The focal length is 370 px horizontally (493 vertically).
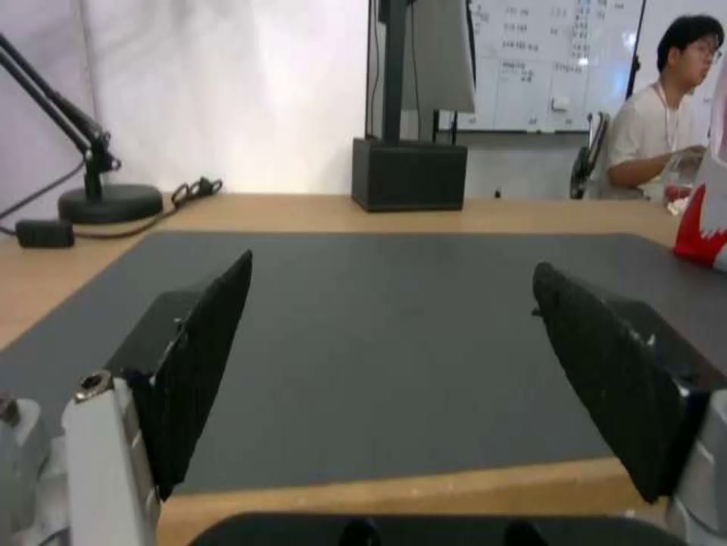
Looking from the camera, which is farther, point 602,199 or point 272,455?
point 602,199

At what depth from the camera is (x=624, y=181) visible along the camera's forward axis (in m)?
1.892

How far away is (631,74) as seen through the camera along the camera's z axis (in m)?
3.006

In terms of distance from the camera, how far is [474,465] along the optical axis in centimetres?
20.4

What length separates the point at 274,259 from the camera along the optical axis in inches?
17.64

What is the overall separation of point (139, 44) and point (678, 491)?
35.42 inches

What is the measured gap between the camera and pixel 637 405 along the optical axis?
0.266 ft

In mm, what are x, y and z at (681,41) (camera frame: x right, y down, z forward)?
(1573, -865, 1806)

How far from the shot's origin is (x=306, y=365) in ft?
0.883

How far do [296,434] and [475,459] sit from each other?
10.4 cm

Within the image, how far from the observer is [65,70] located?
671 millimetres

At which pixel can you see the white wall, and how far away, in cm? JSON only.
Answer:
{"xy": [228, 92], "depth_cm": 75.1}

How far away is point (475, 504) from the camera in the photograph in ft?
0.651

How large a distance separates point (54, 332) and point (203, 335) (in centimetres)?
27.5

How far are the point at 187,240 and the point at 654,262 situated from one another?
651mm

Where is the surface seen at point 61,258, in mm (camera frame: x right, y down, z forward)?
(-359, -13, 424)

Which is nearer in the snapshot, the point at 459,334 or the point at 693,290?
the point at 459,334

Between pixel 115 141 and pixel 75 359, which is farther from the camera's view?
pixel 115 141
